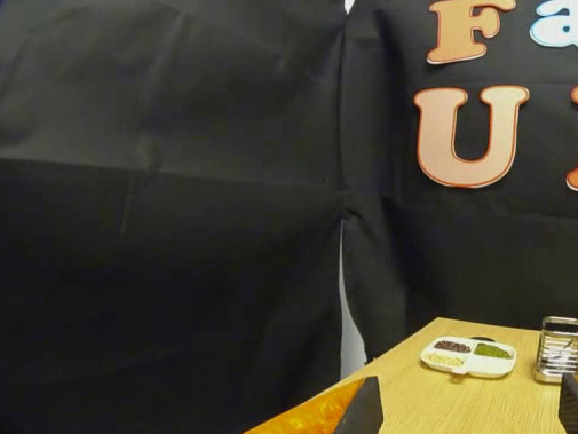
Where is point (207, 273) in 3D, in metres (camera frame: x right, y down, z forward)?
(-0.179, 0.125, 0.759)

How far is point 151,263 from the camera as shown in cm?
66.4

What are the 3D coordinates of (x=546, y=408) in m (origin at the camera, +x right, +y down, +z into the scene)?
(0.283, 0.277, 0.309)

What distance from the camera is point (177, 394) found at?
2.192 ft

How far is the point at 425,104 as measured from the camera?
93.9 cm

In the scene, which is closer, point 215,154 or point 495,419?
point 495,419

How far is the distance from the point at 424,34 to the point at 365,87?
268 mm

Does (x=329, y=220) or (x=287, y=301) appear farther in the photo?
(x=329, y=220)

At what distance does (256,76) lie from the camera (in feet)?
2.896

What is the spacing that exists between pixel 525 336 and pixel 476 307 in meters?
0.229

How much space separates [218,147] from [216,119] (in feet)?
0.225

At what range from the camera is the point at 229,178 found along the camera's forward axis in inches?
32.08

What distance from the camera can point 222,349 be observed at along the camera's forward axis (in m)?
0.770

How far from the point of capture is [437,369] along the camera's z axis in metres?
0.466

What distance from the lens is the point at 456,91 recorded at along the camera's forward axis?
0.870m

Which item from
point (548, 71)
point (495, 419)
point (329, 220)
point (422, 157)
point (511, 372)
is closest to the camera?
point (495, 419)

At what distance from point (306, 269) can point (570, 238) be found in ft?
2.249

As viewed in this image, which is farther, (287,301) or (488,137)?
(287,301)

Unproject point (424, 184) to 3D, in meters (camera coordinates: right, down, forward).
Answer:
(0.364, -0.101, 0.945)

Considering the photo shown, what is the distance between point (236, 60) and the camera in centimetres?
82.7

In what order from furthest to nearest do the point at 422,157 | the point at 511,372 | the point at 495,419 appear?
1. the point at 422,157
2. the point at 511,372
3. the point at 495,419

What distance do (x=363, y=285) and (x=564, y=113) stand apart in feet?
2.590

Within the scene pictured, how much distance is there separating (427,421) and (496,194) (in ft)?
2.194
